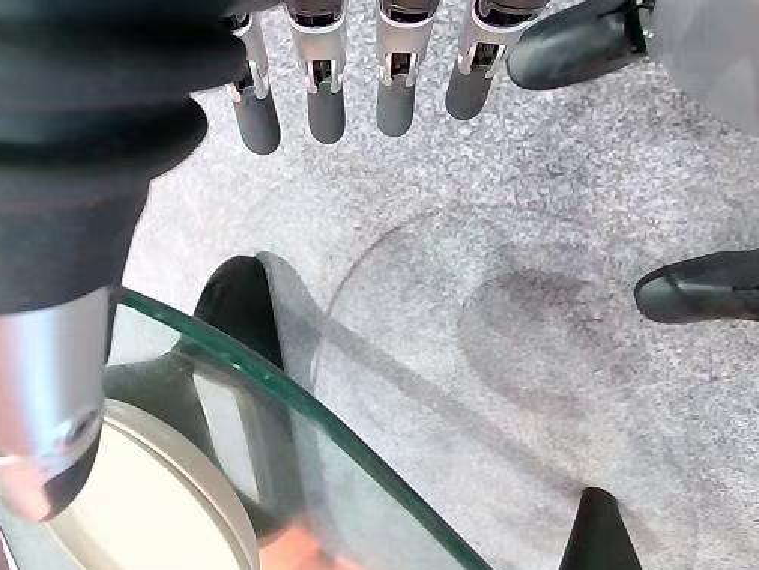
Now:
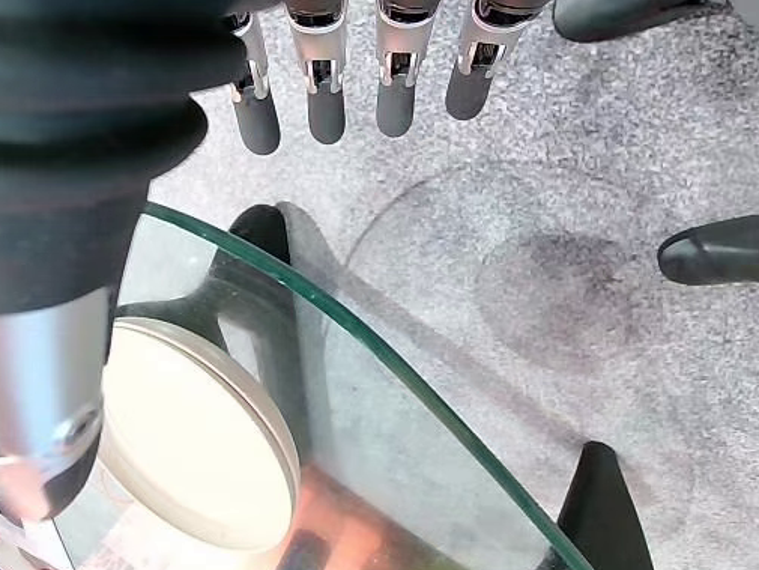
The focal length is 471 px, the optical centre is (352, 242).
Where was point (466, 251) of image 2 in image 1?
[446, 295]
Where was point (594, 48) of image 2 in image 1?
[550, 95]
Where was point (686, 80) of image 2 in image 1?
[642, 122]
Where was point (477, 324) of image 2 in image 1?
[463, 368]
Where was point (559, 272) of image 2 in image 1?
[540, 314]
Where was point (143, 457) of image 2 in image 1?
[102, 537]
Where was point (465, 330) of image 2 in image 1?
[452, 375]
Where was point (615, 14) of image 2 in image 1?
[566, 63]
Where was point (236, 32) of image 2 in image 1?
on the gripper
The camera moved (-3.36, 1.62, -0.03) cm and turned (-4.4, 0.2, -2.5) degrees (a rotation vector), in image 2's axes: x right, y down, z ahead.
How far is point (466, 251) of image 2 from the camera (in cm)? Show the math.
Same point in image 1: (446, 295)
Lens distortion: small
With the camera's turn undone = (446, 295) rotated by (4.4, -0.2, 2.5) degrees = (442, 263)
Parallax in x = 442 - 466 = -24 px
Pixels from centre = 442 - 352 = 90 px
Depth = (focal length * move right - pixels from centre * move ahead) / parallax = (471 * (-3.36) - 90 * (-0.03)) / (-24) = (-1582.56 - (-2.7)) / (-24) = -1579.86 / (-24) = 65.8 cm
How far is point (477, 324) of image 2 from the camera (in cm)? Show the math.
Same point in image 1: (463, 368)
Lens distortion: small
With the camera's turn undone = (463, 368) rotated by (4.4, -0.2, 2.5) degrees = (455, 334)
Parallax in x = 455 - 477 = -22 px
Pixels from centre = 455 - 352 = 103 px
Depth = (focal length * move right - pixels from centre * move ahead) / parallax = (471 * (-3.36) - 103 * (-0.03)) / (-22) = (-1582.56 - (-3.09)) / (-22) = -1579.47 / (-22) = 71.8 cm
